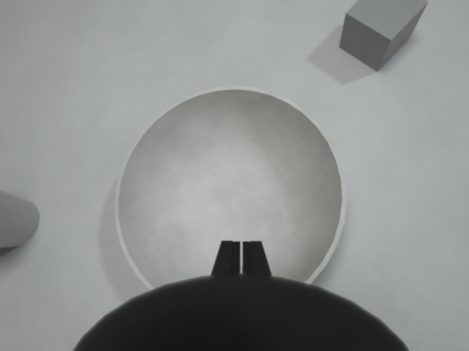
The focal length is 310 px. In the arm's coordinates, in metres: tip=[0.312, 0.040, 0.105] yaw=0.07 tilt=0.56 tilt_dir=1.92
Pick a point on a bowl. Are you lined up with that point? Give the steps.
Bowl: pixel (230, 187)
Where the gripper would land: (271, 263)
Gap right in the picture ~ -0.036 m
Gap up in the picture ~ 0.063 m
Picture right, in the arm's axes = (cos(yaw), sin(yaw)) = (cos(0.07), sin(0.07)) = (0.998, 0.070)
Picture up, in the arm's axes = (-sin(yaw), cos(yaw)) = (-0.070, 0.998)
Move = gap right * picture right + gap up * picture up = -0.036 * (0.998, 0.070) + 0.063 * (-0.070, 0.998) = (-0.040, 0.060) m
Goal = tip + move = (0.312, 0.040) + (-0.040, 0.060) = (0.272, 0.100) m
Distance to move = sqrt((-0.040)**2 + 0.060**2) = 0.072 m
Lined up (within 0.02 m)? 0.072 >= 0.02, so no
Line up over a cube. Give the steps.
Cube: pixel (379, 28)
Where the gripper would land: (271, 263)
Gap right in the picture ~ 0.089 m
Gap up in the picture ~ 0.177 m
Picture right, in the arm's axes = (cos(yaw), sin(yaw)) = (cos(0.07), sin(0.07)) = (0.998, 0.070)
Picture up, in the arm's axes = (-sin(yaw), cos(yaw)) = (-0.070, 0.998)
Move = gap right * picture right + gap up * picture up = 0.089 * (0.998, 0.070) + 0.177 * (-0.070, 0.998) = (0.076, 0.183) m
Goal = tip + move = (0.312, 0.040) + (0.076, 0.183) = (0.388, 0.223) m
Distance to move = sqrt(0.076**2 + 0.183**2) = 0.198 m
Already lined up (within 0.02 m)? 0.198 >= 0.02, so no
